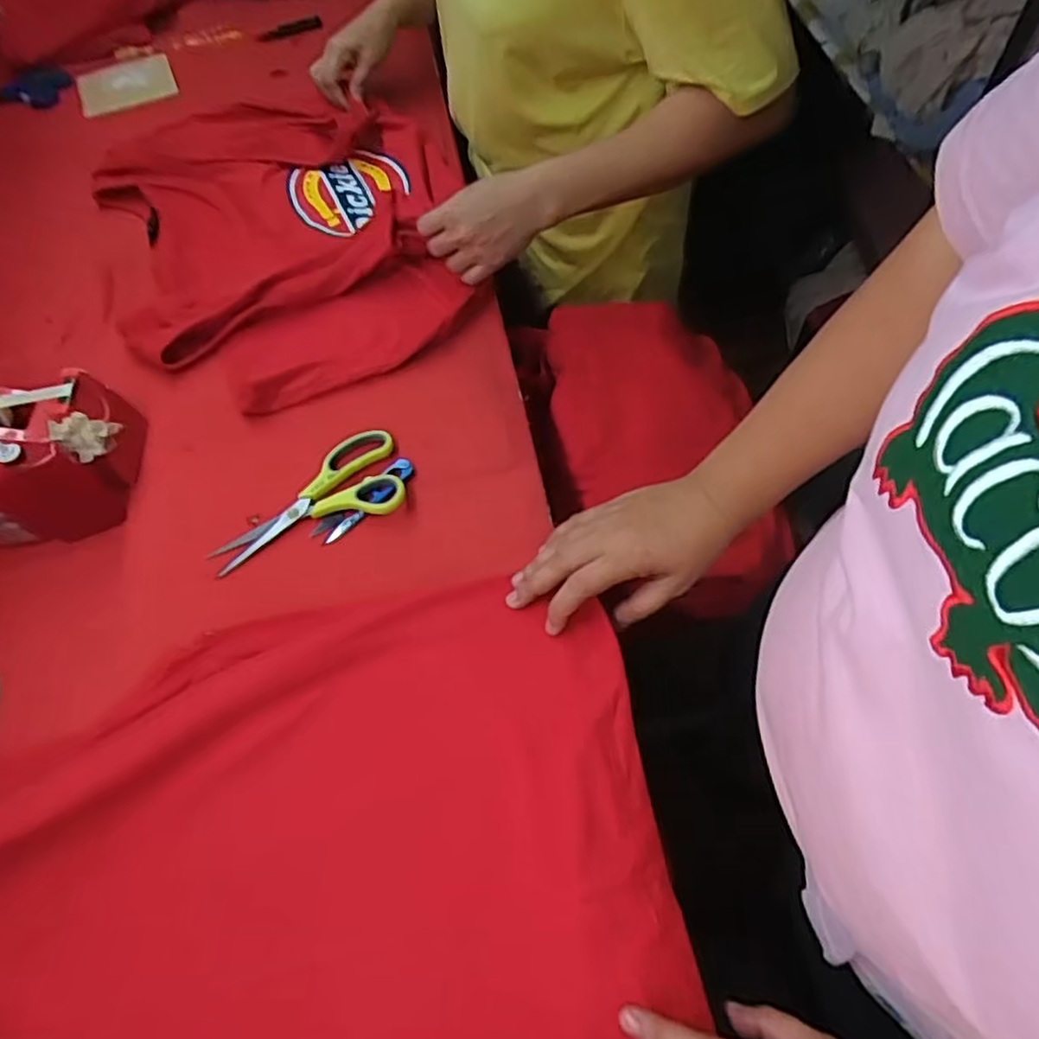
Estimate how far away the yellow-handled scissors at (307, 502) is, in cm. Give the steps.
Opposite edges: (212, 553), (408, 479)
Physical size across the line of sight ≈ 18.3 cm
Apparent size = √((408 - 212)² + (553 - 479)²) = 210 px
Focal length ≈ 690 px
Depth = focal length × physical size / apparent size = 690 × 18.3 / 210 = 60.1 cm
